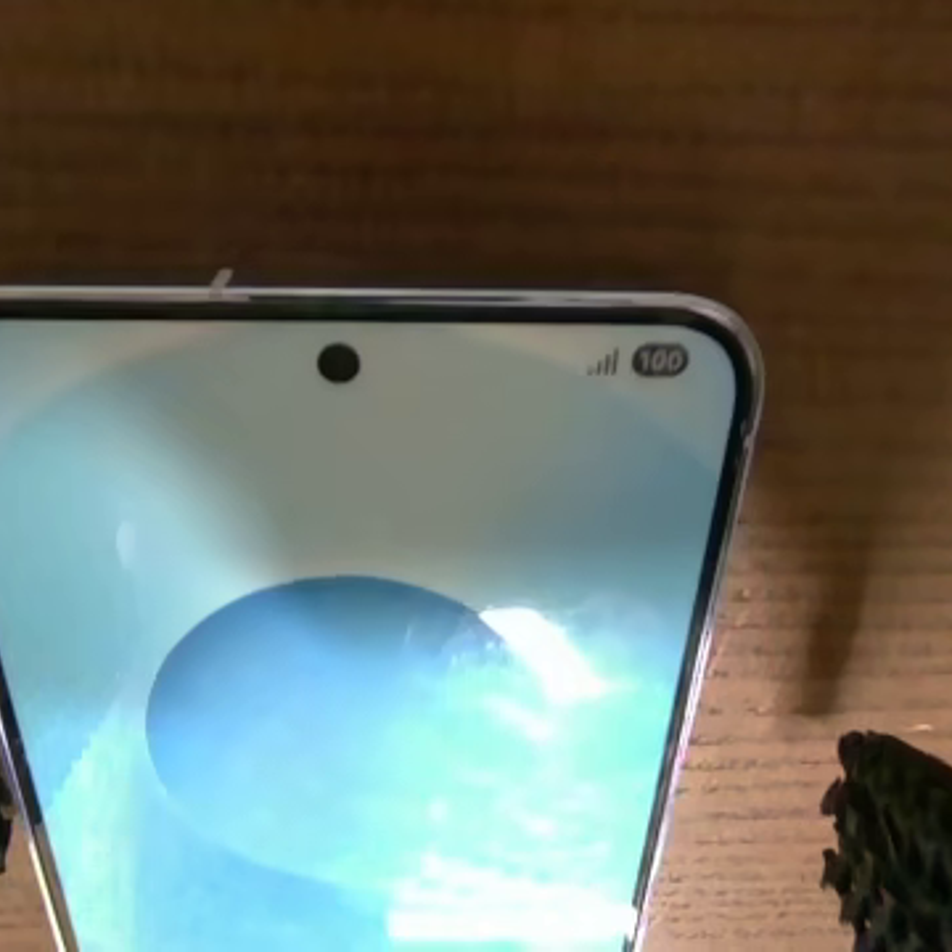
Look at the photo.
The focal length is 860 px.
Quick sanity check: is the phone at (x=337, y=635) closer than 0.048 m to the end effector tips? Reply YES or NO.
YES
